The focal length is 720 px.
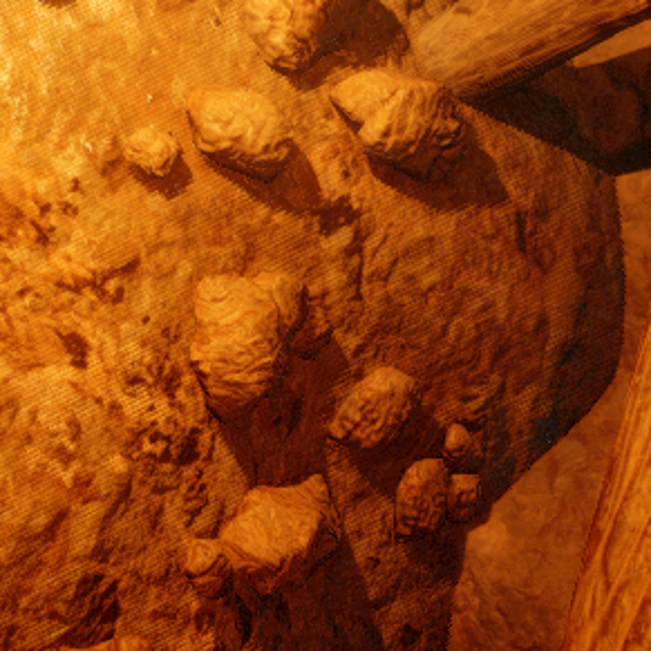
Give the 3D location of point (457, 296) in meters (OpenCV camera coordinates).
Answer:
(0.40, -0.09, 2.42)

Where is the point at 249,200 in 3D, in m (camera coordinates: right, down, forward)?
(-0.24, -0.36, 2.09)

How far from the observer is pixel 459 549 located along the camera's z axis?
244 centimetres

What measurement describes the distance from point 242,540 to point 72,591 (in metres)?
0.45

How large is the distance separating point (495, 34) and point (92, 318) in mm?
1515

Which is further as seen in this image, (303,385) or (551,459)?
(551,459)

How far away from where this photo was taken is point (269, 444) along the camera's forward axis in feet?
6.71

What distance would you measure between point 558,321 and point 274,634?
1387mm

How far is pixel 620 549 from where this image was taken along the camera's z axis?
1412 millimetres

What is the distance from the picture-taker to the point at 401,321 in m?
2.33

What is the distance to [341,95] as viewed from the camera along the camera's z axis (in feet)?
7.18

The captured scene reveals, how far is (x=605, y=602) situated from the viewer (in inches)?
54.2

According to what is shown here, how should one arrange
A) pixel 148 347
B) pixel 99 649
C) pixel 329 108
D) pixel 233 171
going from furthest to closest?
pixel 329 108, pixel 233 171, pixel 148 347, pixel 99 649

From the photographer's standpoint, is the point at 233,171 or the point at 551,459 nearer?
the point at 233,171

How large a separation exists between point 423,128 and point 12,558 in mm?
1615

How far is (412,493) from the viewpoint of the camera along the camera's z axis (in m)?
2.26

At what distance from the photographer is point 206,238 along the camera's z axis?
1.98 metres

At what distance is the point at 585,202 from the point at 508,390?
2.37 ft

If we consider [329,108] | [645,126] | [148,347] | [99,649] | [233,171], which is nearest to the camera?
[99,649]

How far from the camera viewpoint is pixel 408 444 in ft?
7.77

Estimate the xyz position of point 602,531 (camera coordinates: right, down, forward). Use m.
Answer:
(0.51, 0.39, 1.46)

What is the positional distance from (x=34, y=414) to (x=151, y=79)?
40.1 inches

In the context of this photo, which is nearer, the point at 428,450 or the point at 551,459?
the point at 428,450
